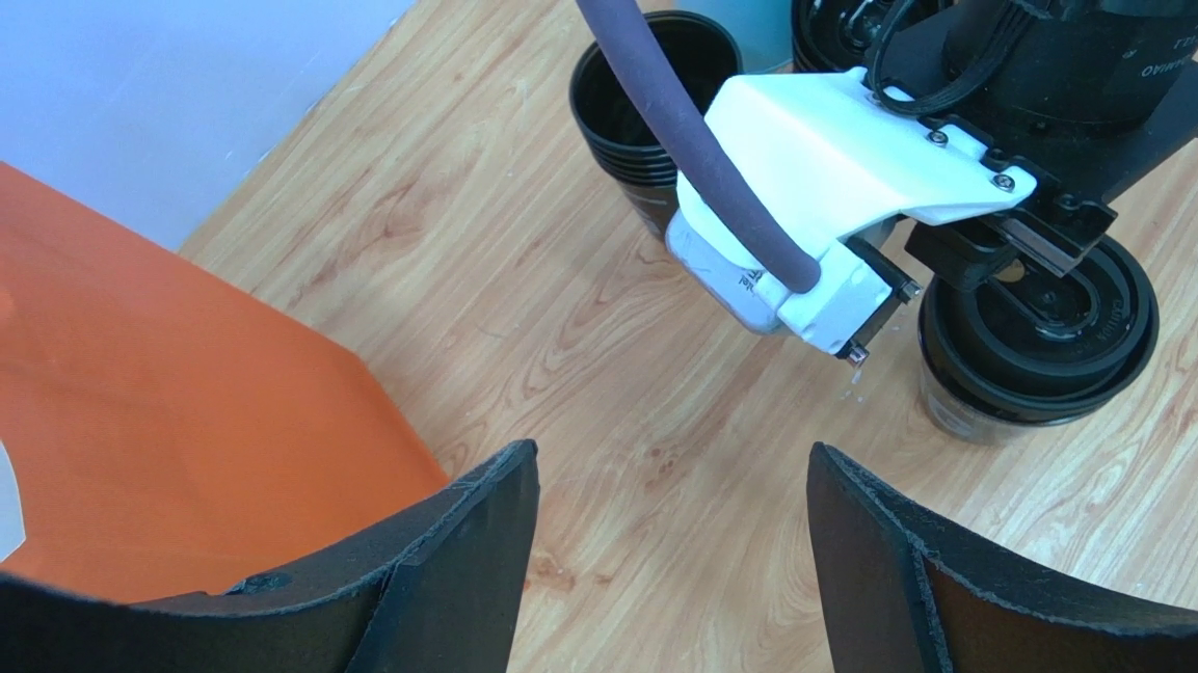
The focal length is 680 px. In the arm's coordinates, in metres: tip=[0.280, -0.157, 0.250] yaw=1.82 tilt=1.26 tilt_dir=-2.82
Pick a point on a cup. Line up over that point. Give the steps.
Cup: pixel (699, 48)
Spot straight below the gripper: (771, 574)
Gap right in the picture ≈ -0.015 m
Gap up in the picture ≈ 0.260 m
Picture right, in the arm's axes = (cos(yaw), sin(yaw)) = (cos(1.82), sin(1.82)) = (-0.247, 0.969)
Picture up, in the arm's axes = (-sin(yaw), cos(yaw)) = (-0.969, -0.247)
Move = gap right × picture right + gap up × picture up = -0.015 × (-0.247, 0.969) + 0.260 × (-0.969, -0.247) = (-0.248, -0.079) m
New position = tip + move = (0.280, -0.157) + (-0.248, -0.079) = (0.032, -0.236) m
Distance to move = √((-0.248)² + (-0.079)²) = 0.260 m
Already lined up (within 0.02 m)? 0.260 ≥ 0.02, so no
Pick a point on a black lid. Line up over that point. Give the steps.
Black lid: pixel (1036, 341)
Spot straight below the gripper: (771, 574)
Gap right in the picture ≈ 0.118 m
Gap up in the picture ≈ 0.075 m
Picture right, in the arm's axes = (cos(yaw), sin(yaw)) = (cos(1.82), sin(1.82)) = (-0.247, 0.969)
Picture up, in the arm's axes = (-sin(yaw), cos(yaw)) = (-0.969, -0.247)
Move = gap right × picture right + gap up × picture up = 0.118 × (-0.247, 0.969) + 0.075 × (-0.969, -0.247) = (-0.102, 0.096) m
New position = tip + move = (0.280, -0.157) + (-0.102, 0.096) = (0.178, -0.061) m
Distance to move = √((-0.102)² + 0.096²) = 0.140 m
Already lined up (within 0.02 m)? 0.140 ≥ 0.02, so no
